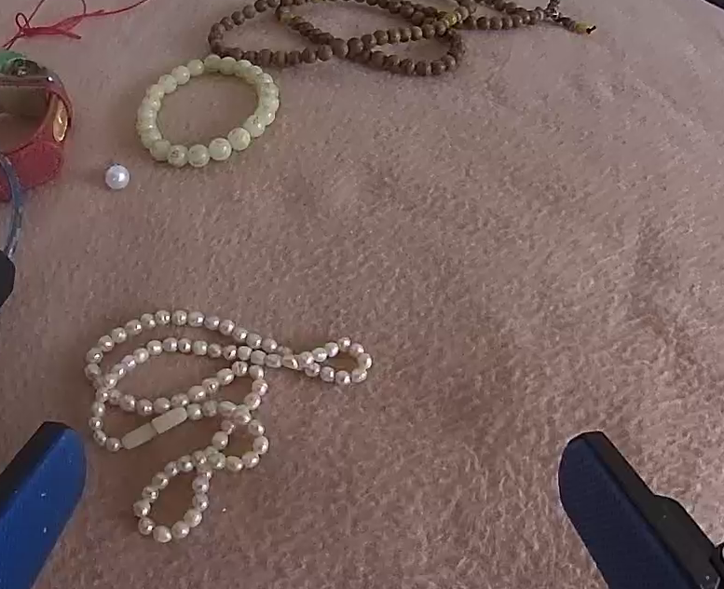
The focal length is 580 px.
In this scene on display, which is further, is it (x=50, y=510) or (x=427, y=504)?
(x=427, y=504)

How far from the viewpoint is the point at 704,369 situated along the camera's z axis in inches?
6.22

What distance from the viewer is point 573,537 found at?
0.426 feet

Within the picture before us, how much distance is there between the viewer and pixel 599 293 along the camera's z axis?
0.17 m

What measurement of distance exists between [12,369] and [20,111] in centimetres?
11.7

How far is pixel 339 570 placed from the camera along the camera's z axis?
0.405 feet

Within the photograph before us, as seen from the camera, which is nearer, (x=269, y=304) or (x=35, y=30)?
(x=269, y=304)

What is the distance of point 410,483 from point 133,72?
19.7cm

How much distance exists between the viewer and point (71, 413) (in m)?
0.14

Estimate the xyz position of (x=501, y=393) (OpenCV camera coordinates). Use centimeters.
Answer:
(3.8, 2.7, 15.2)

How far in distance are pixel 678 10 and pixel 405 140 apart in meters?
0.25

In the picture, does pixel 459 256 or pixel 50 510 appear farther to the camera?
pixel 459 256

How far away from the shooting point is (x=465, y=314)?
16.5 cm

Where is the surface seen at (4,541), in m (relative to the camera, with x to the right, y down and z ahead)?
(-0.055, 0.040, 0.071)

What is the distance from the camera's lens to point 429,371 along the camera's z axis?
0.15 metres

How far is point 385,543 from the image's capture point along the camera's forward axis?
12.8 cm

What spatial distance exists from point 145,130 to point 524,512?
0.17 metres

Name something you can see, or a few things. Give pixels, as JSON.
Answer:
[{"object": "pearl necklace", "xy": [201, 406]}]
